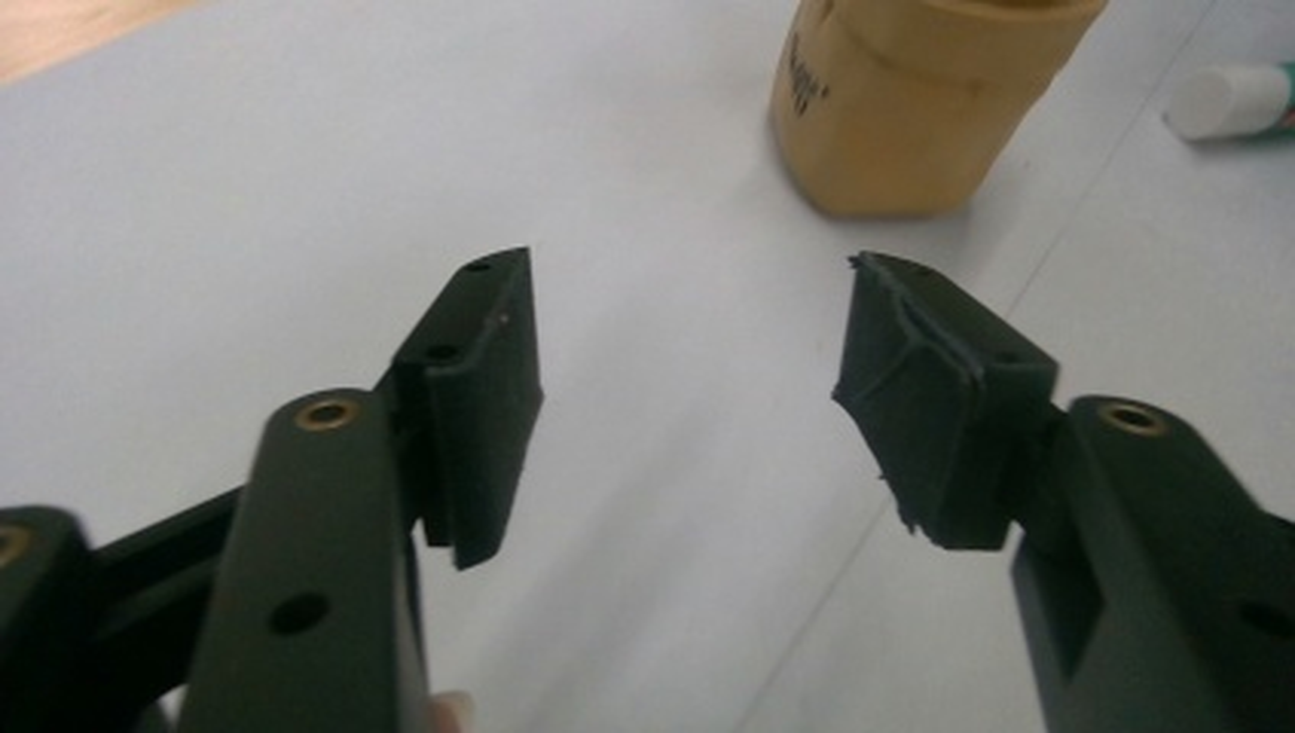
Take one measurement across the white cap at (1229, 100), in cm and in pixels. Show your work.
Actual span ≈ 2.3 cm
Opposite edges: (1229, 68), (1229, 132)
Apparent span = 132 - 68 = 64 px
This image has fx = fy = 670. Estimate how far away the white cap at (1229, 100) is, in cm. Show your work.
Distance = focal length · actual span / apparent span = 670 · 2.3 / 64 = 24.1 cm
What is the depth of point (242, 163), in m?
0.21
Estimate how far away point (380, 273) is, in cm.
19.4
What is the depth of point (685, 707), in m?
0.14
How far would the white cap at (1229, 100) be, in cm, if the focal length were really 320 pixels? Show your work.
Distance = focal length · actual span / apparent span = 320 · 2.3 / 64 = 11.5 cm
